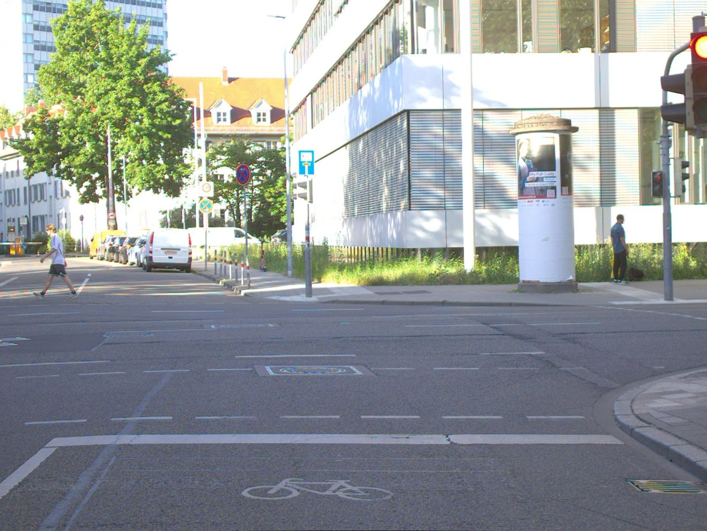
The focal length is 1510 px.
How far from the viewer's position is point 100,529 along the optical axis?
26.2 feet

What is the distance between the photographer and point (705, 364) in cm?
1755

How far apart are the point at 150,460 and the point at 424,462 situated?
1888 millimetres

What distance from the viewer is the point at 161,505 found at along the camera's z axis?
344 inches

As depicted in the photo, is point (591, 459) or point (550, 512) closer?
point (550, 512)

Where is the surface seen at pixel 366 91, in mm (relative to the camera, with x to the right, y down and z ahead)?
(519, -7079, 61981)

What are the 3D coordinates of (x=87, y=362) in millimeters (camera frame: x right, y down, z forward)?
(-3211, 1164, 18303)

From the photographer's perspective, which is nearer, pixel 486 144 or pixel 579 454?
pixel 579 454

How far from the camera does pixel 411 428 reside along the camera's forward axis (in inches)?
482

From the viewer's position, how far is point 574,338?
2144 centimetres

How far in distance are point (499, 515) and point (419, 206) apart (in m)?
39.2

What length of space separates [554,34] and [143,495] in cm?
4007

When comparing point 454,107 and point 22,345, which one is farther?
point 454,107

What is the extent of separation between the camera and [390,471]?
10166mm

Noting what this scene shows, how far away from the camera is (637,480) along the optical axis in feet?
32.3

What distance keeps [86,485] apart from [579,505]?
9.98 feet

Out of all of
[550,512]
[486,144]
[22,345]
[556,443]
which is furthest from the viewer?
[486,144]

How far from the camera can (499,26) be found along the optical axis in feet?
171

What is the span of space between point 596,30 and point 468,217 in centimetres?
962

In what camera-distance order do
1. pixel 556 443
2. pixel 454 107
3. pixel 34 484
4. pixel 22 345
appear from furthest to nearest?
pixel 454 107, pixel 22 345, pixel 556 443, pixel 34 484

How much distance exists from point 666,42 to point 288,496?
40.9 m

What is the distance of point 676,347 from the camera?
64.0 ft

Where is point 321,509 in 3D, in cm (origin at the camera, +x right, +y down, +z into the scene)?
(-19, 138, 867)
